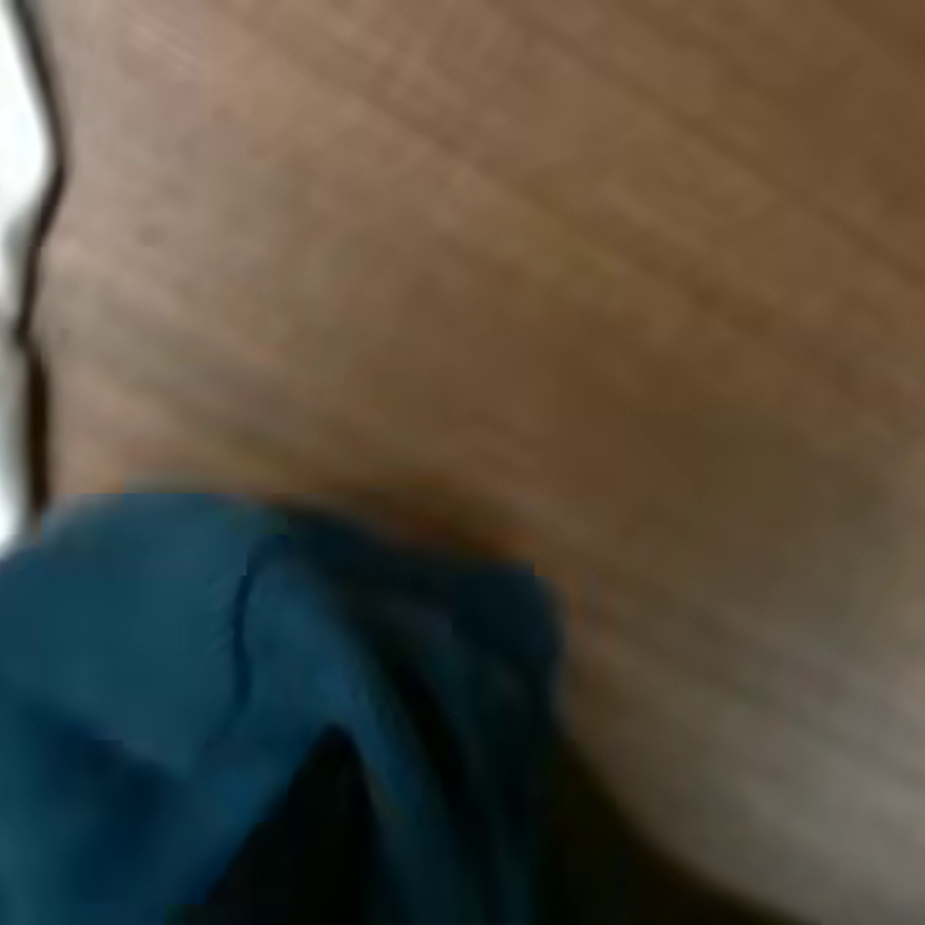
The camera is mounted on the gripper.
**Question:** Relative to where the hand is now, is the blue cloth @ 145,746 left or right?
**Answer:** left

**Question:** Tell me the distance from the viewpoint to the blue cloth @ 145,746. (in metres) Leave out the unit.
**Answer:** 0.146

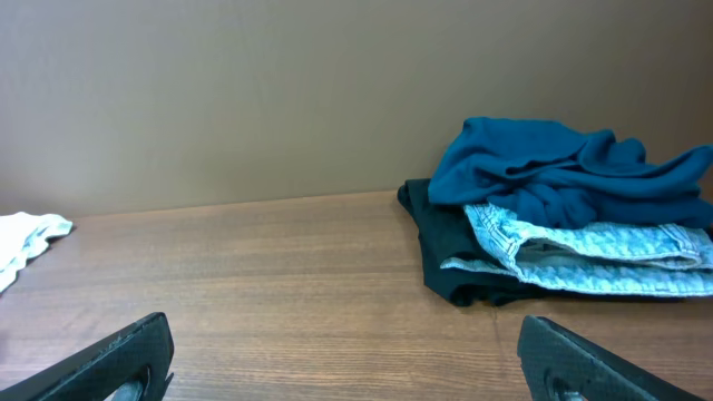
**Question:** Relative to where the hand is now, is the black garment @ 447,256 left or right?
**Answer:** right

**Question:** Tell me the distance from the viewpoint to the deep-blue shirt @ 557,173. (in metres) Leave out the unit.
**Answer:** 0.376

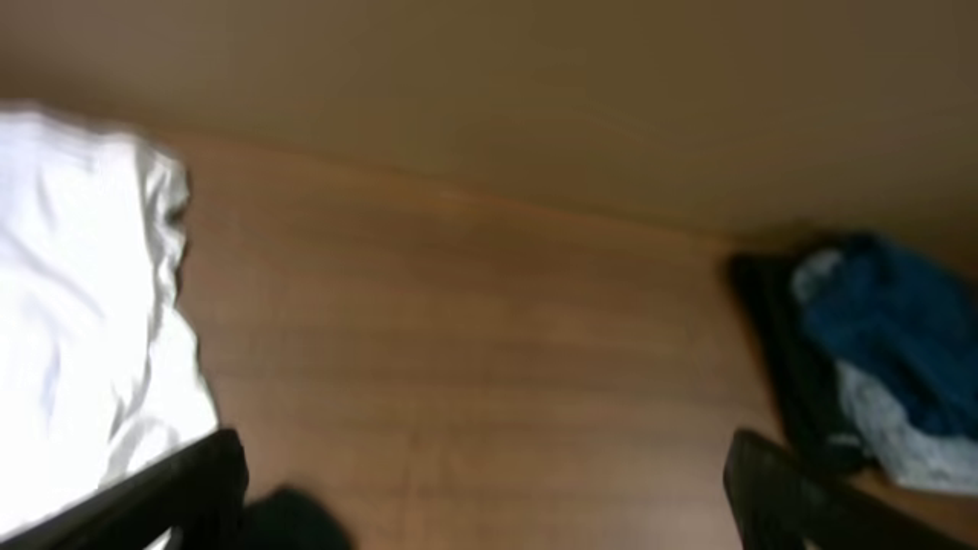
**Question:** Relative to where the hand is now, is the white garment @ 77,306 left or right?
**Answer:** left

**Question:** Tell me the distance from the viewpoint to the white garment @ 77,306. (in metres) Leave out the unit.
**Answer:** 0.393

